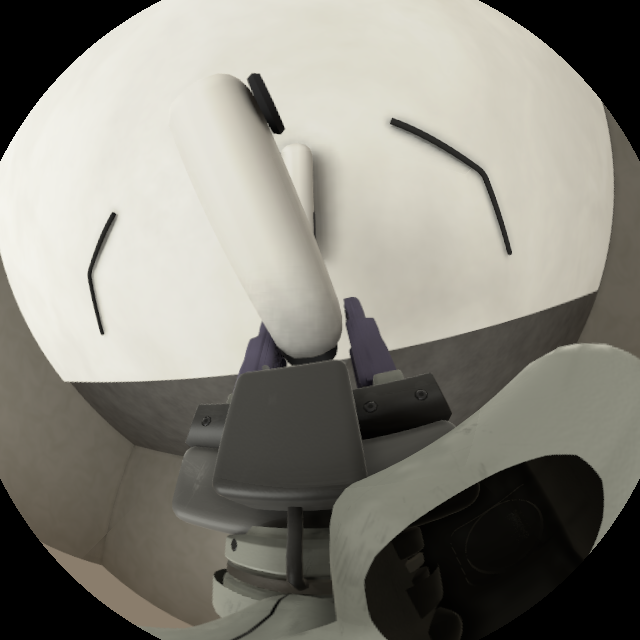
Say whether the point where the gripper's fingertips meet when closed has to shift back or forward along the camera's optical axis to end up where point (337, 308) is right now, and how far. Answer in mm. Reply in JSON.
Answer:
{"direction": "back", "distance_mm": 48}

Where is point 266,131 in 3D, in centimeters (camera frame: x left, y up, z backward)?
(2.2, 7.8, -6.3)

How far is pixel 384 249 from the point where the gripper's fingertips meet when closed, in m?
0.224

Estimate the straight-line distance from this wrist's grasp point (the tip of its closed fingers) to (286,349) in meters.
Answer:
0.054

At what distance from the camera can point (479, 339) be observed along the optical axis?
1448 millimetres

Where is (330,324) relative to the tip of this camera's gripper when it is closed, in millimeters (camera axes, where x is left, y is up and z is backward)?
(-10, -2, 54)

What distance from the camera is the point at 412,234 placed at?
1.003 ft

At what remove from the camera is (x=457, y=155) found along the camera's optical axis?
21.6 cm

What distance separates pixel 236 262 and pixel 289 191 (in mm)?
37

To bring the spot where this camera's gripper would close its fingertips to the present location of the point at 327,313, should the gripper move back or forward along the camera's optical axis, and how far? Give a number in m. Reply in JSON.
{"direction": "back", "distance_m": 0.057}

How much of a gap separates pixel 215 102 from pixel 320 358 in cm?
13.5

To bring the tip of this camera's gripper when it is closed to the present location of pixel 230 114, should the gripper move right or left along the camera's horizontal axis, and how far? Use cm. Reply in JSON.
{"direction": "left", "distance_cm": 2.8}

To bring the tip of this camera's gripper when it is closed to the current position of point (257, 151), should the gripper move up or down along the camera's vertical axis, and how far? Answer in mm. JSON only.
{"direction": "up", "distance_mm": 63}

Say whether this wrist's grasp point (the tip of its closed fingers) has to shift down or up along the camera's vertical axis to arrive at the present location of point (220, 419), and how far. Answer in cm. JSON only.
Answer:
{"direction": "down", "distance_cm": 3.7}

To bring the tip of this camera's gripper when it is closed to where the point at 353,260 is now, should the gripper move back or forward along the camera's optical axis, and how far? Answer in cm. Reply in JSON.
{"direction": "forward", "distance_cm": 17.0}

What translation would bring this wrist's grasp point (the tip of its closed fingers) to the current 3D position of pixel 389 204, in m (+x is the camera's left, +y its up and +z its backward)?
(-0.109, 0.174, -0.122)

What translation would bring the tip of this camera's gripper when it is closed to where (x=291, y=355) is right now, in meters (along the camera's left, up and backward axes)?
(0.010, -0.019, 0.046)

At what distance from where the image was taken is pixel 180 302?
351mm

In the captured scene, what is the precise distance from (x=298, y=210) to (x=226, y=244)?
0.109ft

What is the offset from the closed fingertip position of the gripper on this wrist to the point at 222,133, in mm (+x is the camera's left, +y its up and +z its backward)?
(31, 68, 106)
